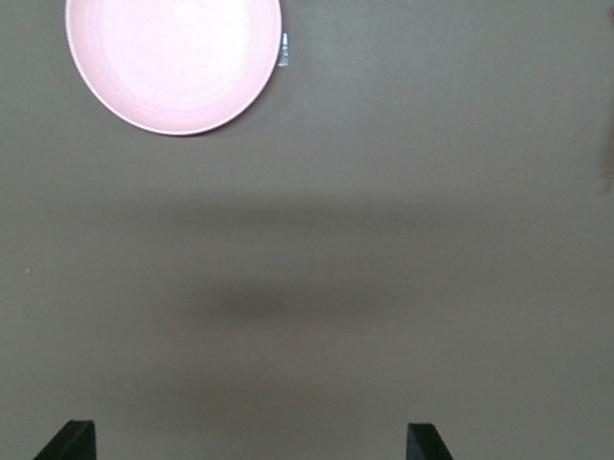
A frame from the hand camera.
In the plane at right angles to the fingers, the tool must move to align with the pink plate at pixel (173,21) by 9.8 cm left and 23.4 cm up.
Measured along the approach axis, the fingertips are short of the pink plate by 35.9 cm.
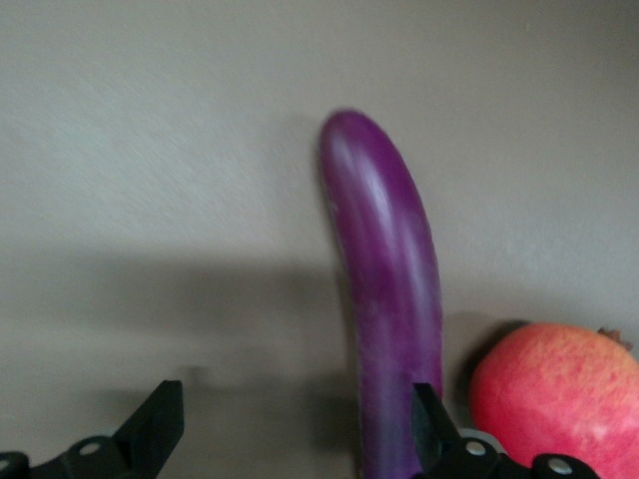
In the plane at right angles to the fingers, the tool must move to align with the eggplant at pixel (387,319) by 3.8 cm right and 3.0 cm up.
